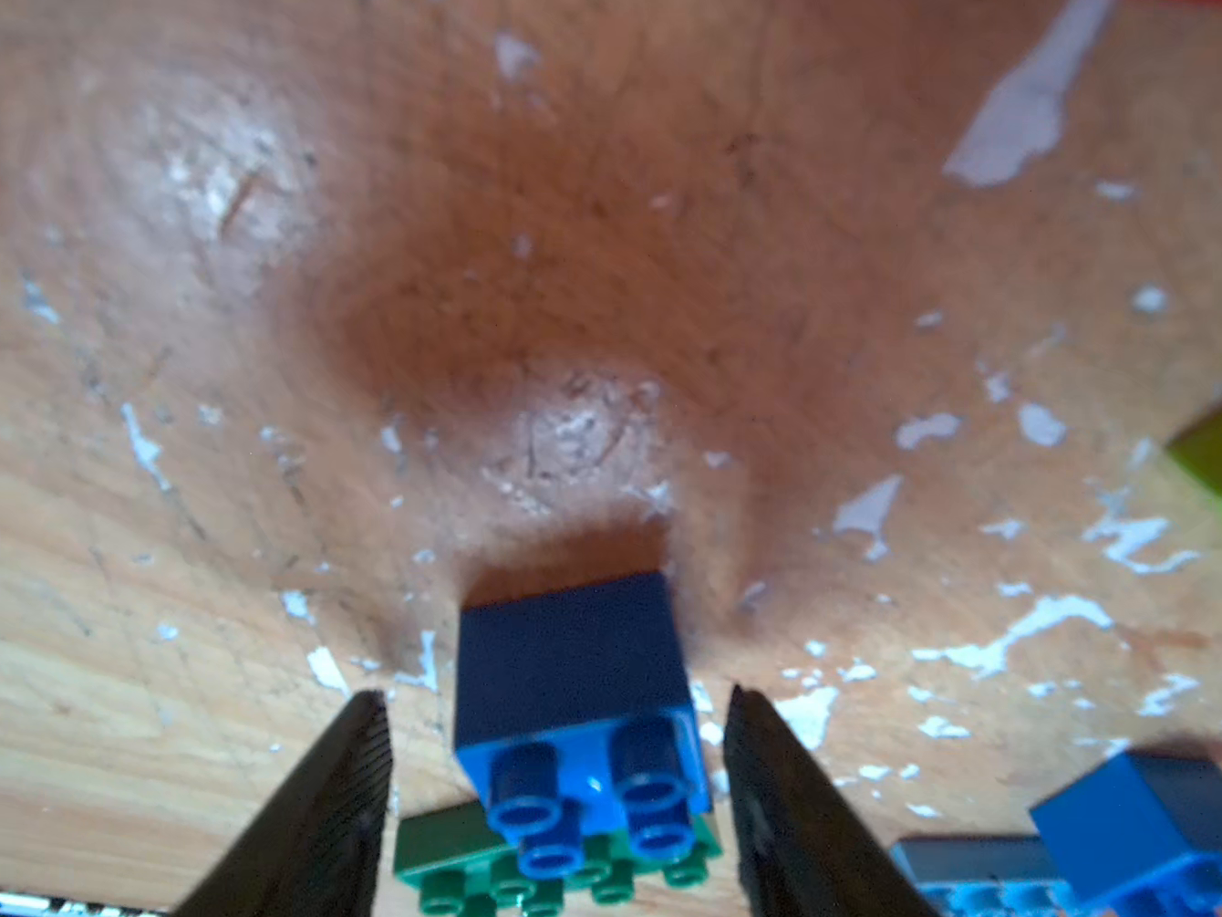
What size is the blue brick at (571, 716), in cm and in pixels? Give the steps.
Actual size ≈ 3.6 cm
Edges: (547, 595), (595, 833)
Size in pixels = √((595 − 547)² + (833 − 595)²) = 243 px
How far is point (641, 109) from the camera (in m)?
0.055
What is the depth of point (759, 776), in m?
0.075
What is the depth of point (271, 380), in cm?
6.8
